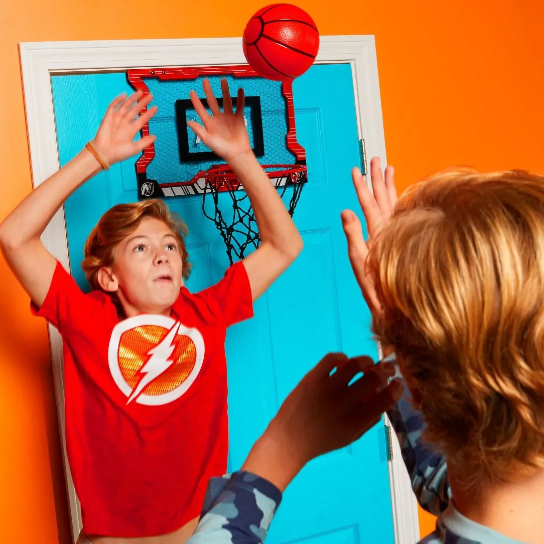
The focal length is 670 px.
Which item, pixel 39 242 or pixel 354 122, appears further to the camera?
pixel 354 122

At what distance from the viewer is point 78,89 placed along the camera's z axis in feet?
6.84

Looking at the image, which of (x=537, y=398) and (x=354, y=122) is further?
(x=354, y=122)

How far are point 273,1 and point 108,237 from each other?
3.46ft

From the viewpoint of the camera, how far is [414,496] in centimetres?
250

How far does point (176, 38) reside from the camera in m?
2.19

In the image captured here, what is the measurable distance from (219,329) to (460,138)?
4.48 ft

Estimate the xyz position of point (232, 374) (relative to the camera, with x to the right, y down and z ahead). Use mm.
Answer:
(-133, 346, 2254)

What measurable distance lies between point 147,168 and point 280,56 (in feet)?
2.14

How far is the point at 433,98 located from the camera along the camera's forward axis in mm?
2599

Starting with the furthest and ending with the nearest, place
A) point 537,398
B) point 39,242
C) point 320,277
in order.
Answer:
point 320,277, point 39,242, point 537,398

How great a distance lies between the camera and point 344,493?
240cm

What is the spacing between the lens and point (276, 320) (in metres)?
2.32

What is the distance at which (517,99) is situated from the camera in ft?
9.07

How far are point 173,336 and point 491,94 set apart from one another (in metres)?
1.70

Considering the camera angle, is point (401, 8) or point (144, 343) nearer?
point (144, 343)

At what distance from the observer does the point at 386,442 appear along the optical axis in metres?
2.45

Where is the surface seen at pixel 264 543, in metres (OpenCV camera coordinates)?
(-0.03, 0.93, 2.28)

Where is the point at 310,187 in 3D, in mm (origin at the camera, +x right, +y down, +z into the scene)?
(137, -299, 2380)

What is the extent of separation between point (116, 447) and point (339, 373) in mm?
1235

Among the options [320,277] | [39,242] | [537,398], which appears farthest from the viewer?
[320,277]

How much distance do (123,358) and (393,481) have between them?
1.21m

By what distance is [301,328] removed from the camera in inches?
93.0
